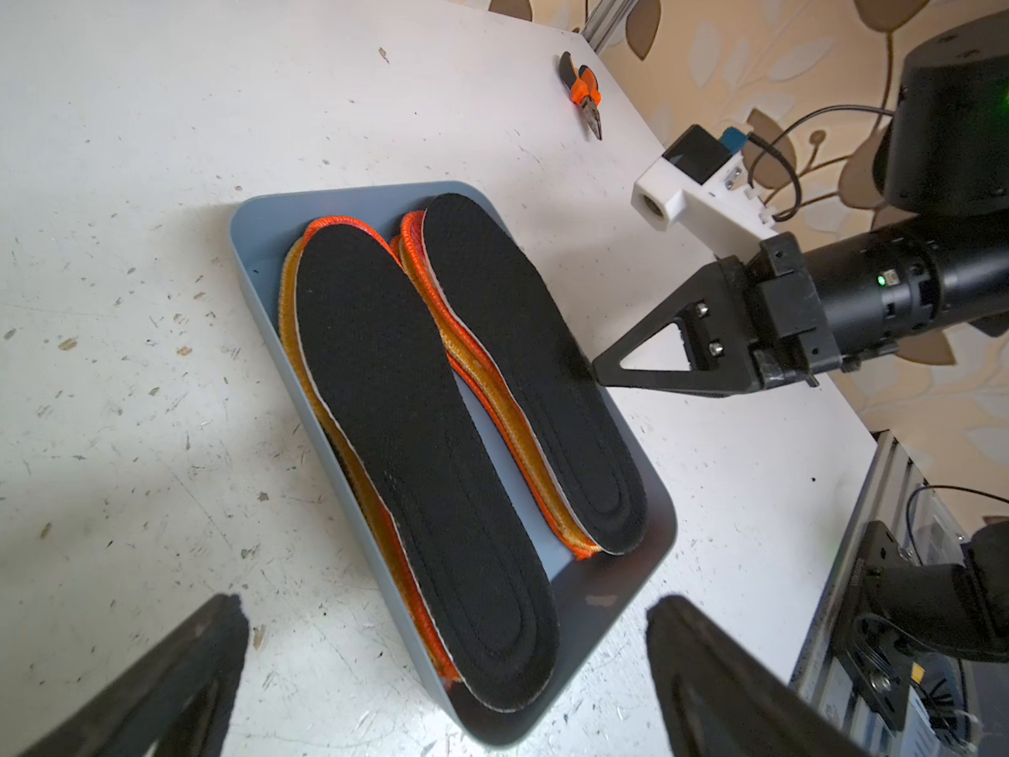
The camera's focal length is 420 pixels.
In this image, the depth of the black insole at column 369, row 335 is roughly 22.2 cm.
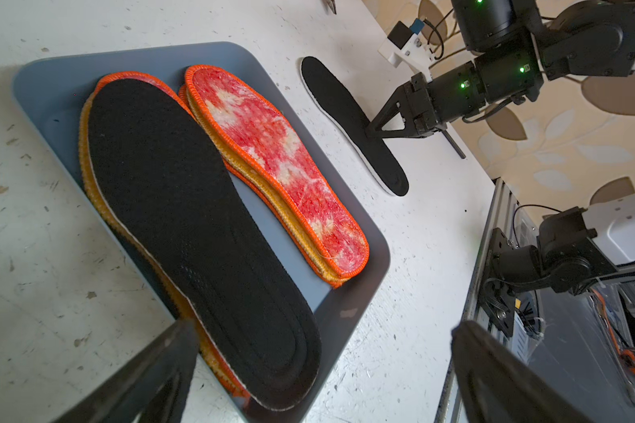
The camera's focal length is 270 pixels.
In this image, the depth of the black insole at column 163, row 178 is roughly 18.2 cm.
